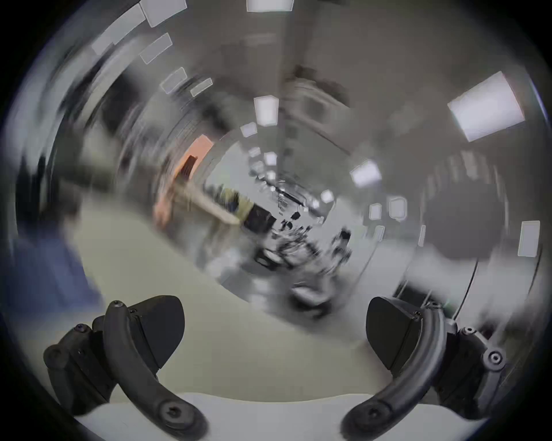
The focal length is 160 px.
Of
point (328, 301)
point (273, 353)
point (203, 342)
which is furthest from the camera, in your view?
point (328, 301)

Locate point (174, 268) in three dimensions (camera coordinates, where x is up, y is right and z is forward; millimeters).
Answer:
(-312, -672, 917)

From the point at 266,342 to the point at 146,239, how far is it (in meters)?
1.12

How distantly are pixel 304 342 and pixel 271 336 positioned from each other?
198mm

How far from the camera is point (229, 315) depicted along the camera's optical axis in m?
0.76

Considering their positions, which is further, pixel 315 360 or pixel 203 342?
pixel 315 360

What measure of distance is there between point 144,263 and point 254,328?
0.73m

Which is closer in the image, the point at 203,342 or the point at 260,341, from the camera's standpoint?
the point at 203,342

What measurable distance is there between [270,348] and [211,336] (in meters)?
0.28

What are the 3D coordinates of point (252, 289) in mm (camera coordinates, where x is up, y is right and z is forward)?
(-1008, -348, 2243)

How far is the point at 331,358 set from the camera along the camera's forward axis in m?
0.63

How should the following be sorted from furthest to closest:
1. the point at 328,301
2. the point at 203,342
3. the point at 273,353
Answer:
1. the point at 328,301
2. the point at 273,353
3. the point at 203,342

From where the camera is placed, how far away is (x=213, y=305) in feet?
2.55

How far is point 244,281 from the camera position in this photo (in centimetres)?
239.3

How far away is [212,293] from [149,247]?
22.91 inches

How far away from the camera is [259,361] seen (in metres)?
0.50

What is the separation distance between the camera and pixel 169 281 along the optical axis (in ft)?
2.45

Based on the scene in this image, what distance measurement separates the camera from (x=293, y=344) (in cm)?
69.1

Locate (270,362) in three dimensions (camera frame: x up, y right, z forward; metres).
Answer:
(-0.592, -0.022, 0.513)

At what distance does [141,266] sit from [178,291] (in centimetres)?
27.5

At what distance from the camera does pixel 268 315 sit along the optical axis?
36.33 inches

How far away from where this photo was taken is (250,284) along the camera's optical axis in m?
2.39
